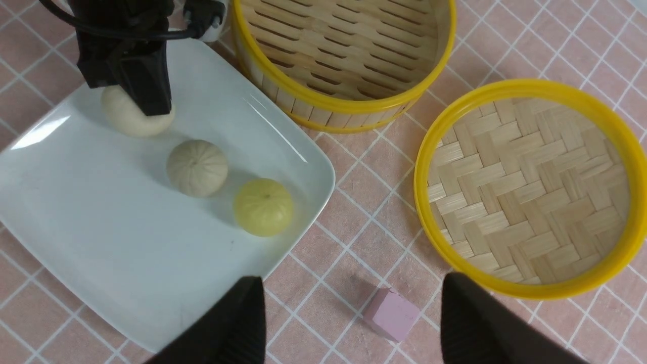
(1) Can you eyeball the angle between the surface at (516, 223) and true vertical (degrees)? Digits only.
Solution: 72
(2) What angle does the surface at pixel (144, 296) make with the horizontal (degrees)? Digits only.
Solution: 2
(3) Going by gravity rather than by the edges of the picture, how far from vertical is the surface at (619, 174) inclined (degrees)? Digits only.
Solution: 52
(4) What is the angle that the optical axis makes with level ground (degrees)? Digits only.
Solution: 72
